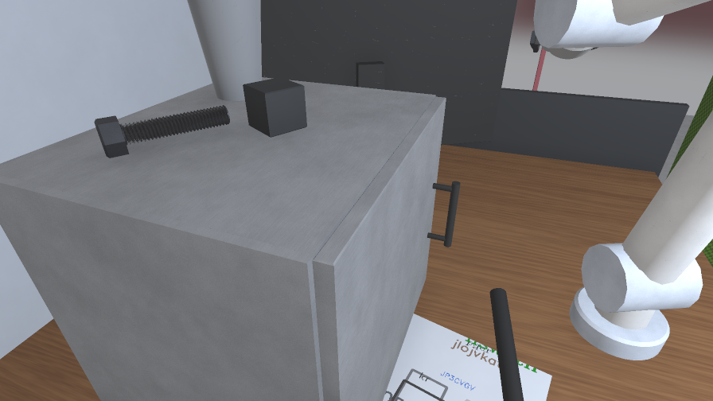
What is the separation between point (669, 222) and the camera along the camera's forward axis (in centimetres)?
43.6

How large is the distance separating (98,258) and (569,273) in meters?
0.679

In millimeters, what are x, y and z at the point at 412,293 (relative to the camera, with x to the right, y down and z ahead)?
(78, 128, 548)

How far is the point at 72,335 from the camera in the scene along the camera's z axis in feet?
1.365

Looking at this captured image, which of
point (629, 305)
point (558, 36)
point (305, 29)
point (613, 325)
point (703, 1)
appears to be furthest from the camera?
point (305, 29)

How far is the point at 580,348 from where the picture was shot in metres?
0.547

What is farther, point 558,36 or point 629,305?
point 629,305

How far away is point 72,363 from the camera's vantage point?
531 mm

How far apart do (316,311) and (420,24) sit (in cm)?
71.2

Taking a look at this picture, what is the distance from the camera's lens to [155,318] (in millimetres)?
329

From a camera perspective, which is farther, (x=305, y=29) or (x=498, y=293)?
(x=305, y=29)

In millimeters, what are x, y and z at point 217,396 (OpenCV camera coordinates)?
(-125, 177, 358)

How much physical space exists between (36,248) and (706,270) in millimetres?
946

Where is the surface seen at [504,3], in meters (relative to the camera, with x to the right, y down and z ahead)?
(0.302, -0.403, 0.812)

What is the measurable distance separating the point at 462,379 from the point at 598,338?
198 mm

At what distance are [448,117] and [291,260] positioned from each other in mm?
767

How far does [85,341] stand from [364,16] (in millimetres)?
692

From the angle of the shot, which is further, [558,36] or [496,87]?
[496,87]

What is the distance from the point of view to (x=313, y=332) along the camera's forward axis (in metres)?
0.258

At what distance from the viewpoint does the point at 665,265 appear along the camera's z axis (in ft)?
1.515

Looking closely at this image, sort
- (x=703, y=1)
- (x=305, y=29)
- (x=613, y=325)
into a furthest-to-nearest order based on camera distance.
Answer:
1. (x=305, y=29)
2. (x=613, y=325)
3. (x=703, y=1)

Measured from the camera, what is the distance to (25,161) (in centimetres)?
34.9

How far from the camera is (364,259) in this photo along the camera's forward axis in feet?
0.936
